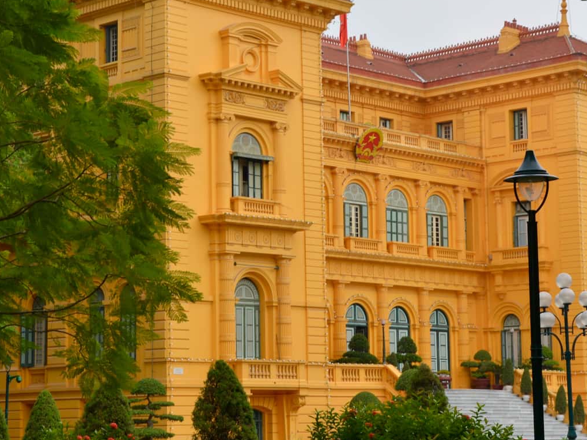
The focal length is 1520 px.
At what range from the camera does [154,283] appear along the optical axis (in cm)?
1417

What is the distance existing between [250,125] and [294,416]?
7.21 m

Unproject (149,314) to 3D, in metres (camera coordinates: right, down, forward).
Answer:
(-1.36, 0.89, 14.30)

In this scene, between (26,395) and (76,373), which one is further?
(26,395)

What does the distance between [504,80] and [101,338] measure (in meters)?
34.8

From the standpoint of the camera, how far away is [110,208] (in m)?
13.7

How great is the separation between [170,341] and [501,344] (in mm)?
16483

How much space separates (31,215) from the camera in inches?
506

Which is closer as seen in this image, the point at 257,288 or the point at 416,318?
the point at 257,288

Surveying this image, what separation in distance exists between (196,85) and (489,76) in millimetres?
14761

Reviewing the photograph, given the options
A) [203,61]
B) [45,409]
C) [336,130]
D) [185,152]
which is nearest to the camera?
[185,152]

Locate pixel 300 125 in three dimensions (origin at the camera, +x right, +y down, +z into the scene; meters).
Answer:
(0.19, -2.38, 38.40)

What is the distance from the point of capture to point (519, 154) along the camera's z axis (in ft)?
158

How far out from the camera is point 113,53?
37.2 m

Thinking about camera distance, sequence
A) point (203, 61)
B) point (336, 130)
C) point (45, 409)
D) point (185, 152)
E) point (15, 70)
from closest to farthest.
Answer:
point (15, 70) < point (185, 152) < point (45, 409) < point (203, 61) < point (336, 130)

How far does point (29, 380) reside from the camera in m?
37.4

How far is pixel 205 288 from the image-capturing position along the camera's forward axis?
3564cm

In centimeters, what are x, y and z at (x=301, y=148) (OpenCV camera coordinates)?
(20, -180, 3837)

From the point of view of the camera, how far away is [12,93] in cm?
1223

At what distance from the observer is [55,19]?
496 inches

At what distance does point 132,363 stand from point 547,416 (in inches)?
1209

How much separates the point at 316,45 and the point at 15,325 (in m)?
25.4

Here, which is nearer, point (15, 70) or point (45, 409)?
point (15, 70)
